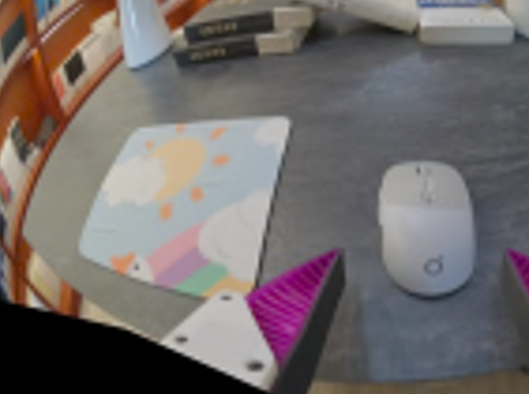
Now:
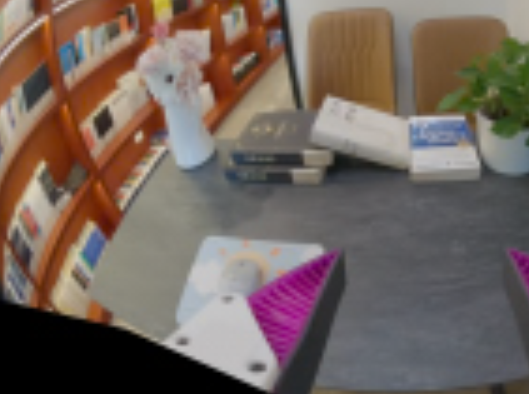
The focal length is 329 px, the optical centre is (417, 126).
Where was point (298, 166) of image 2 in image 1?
[266, 31]
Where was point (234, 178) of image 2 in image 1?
[186, 61]
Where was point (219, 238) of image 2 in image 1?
[150, 128]
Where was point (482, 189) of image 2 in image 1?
[518, 53]
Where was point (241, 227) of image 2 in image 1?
[181, 110]
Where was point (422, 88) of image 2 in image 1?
out of view
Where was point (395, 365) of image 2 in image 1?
[421, 318]
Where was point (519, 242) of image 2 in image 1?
out of view
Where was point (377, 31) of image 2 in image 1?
out of view
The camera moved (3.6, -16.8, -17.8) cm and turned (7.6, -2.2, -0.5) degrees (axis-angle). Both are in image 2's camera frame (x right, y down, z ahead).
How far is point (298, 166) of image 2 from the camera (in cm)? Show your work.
Match in image 1: (266, 31)
Lens distortion: too large to triangulate
Depth by eye ≈ 64.8 cm
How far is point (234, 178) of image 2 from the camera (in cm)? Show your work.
Match in image 1: (186, 61)
Lens distortion: too large to triangulate
Depth by eye ≈ 64.7 cm
